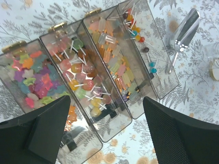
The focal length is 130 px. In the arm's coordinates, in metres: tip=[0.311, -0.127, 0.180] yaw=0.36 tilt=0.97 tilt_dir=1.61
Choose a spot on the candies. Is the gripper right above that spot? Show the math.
Candies: pixel (82, 75)
Spot straight below the gripper: (77, 92)
Offset right in the picture ≈ 0.010 m
Offset up in the picture ≈ 0.039 m
Picture right, in the arm's axes = (cos(yaw), sin(yaw)) = (cos(0.36), sin(0.36)) = (0.936, 0.352)
Picture up, in the arm's axes = (-sin(yaw), cos(yaw)) = (-0.352, 0.936)
Move = offset right × picture right + offset up × picture up = 0.010 × (0.936, 0.352) + 0.039 × (-0.352, 0.936) = (-0.004, 0.040) m
New position = tip + move = (0.311, -0.127) + (-0.004, 0.040) = (0.307, -0.087) m
Distance to move = √((-0.004)² + 0.040²) = 0.040 m
Lined up (within 0.02 m)? 0.040 ≥ 0.02, so no
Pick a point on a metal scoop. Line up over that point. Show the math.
Metal scoop: pixel (184, 32)
Spot straight below the gripper: (77, 92)
Offset right in the picture ≈ 0.280 m
Offset up in the picture ≈ 0.161 m
Picture right, in the arm's axes = (cos(yaw), sin(yaw)) = (cos(0.36), sin(0.36)) = (0.936, 0.352)
Picture up, in the arm's axes = (-sin(yaw), cos(yaw)) = (-0.352, 0.936)
Move = offset right × picture right + offset up × picture up = 0.280 × (0.936, 0.352) + 0.161 × (-0.352, 0.936) = (0.205, 0.249) m
New position = tip + move = (0.311, -0.127) + (0.205, 0.249) = (0.516, 0.122) m
Distance to move = √(0.205² + 0.249²) = 0.323 m
Lined up before the move (within 0.02 m)? 0.323 ≥ 0.02, so no
